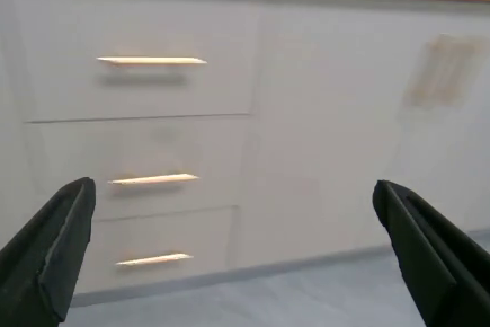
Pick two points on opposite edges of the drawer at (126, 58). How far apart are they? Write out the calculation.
True size: about 39.4 cm
Edges: (9, 58), (254, 58)
Size in the image = 254 - 9 = 245 px
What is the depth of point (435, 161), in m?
0.99
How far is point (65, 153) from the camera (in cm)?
66.3
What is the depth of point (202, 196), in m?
0.83
